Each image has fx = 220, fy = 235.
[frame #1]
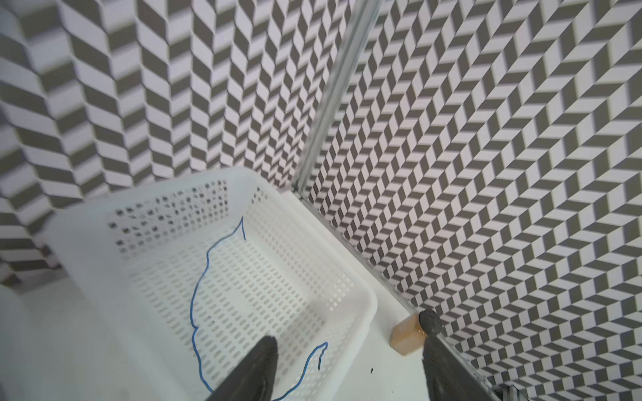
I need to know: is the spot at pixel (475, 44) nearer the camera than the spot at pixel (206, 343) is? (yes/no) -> No.
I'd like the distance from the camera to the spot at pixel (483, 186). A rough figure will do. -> 43 cm.
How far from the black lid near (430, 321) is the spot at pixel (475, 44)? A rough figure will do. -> Straight line: 45 cm.
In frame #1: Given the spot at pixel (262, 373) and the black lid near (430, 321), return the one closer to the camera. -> The spot at pixel (262, 373) is closer to the camera.
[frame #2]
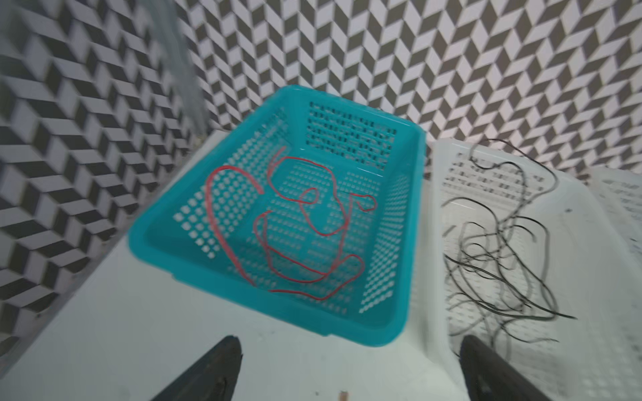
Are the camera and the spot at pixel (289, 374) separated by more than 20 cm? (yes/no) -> Yes.
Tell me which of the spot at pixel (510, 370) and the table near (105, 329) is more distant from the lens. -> The table near (105, 329) is further away.
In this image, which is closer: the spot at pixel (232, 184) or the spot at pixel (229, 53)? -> The spot at pixel (232, 184) is closer.
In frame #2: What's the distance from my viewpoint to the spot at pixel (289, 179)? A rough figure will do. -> Estimated at 43 cm.
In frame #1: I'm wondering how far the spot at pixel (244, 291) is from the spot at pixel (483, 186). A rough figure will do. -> Best guess: 47 cm.
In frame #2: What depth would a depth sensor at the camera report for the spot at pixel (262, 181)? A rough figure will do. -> About 40 cm.
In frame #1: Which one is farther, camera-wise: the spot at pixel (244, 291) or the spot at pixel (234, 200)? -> The spot at pixel (234, 200) is farther.
